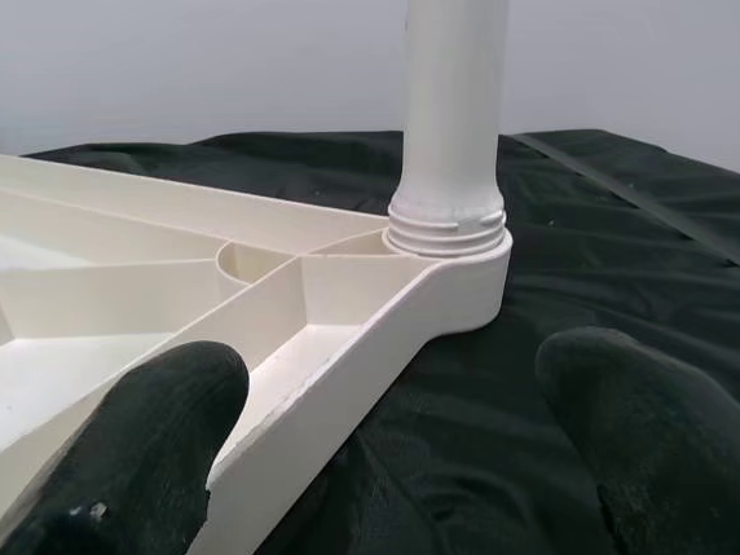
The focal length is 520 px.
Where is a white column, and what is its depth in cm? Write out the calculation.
Location: (446, 203)
Edges: (406, 127), (499, 128)
Size in pixels = sqrt((499 - 406)**2 + (128 - 127)**2) = 93 px
True size ~ 3.5 cm
Depth = focal length * true size / size in pixels = 520 * 3.5 / 93 = 19.6 cm
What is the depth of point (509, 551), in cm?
12.7
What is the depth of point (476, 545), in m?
0.13
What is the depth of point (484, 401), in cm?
17.8
